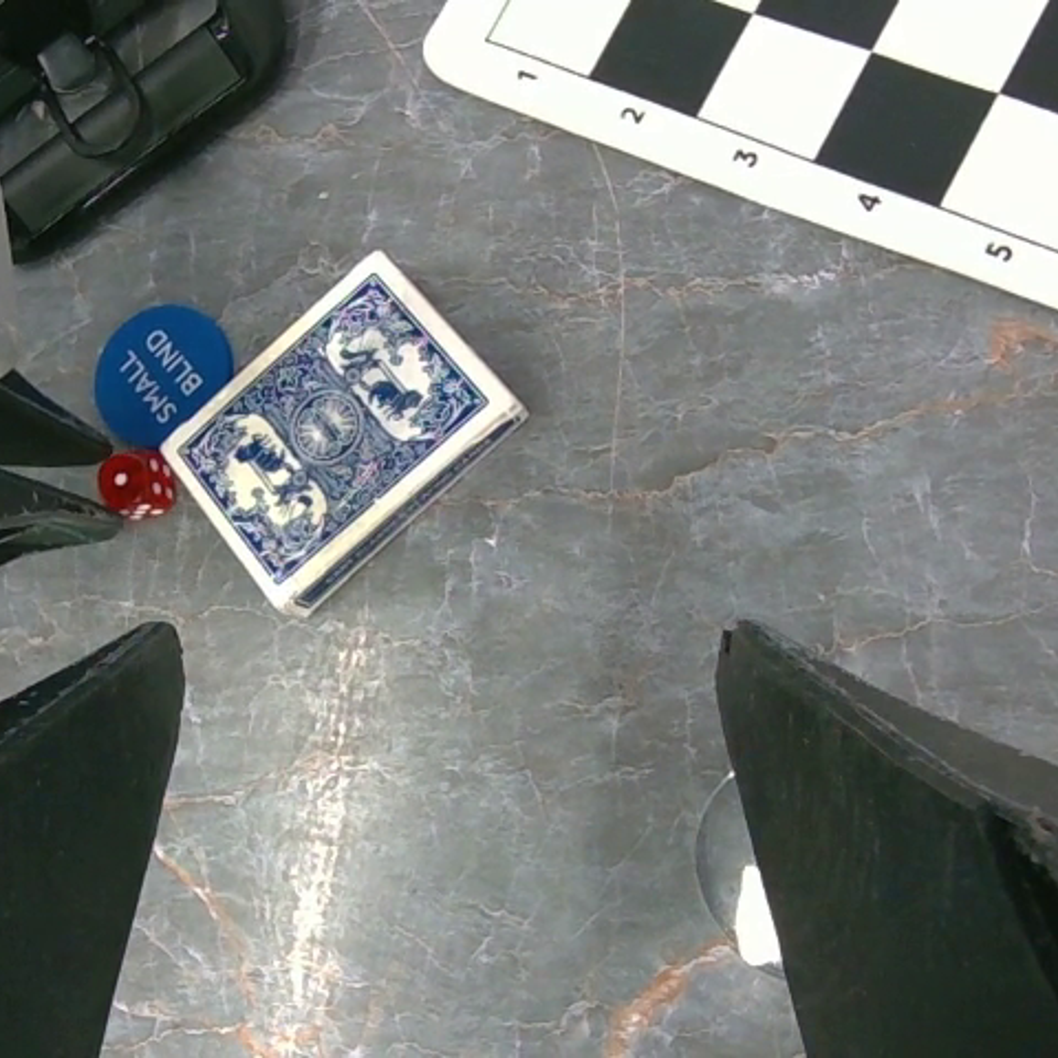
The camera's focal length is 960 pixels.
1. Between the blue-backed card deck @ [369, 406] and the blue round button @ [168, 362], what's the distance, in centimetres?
Approximately 7.9cm.
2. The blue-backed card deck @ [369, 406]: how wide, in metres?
About 0.089m.
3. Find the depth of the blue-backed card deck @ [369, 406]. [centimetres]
About 27.3cm from the camera.
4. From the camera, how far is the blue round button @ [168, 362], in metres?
Close to 0.308m.
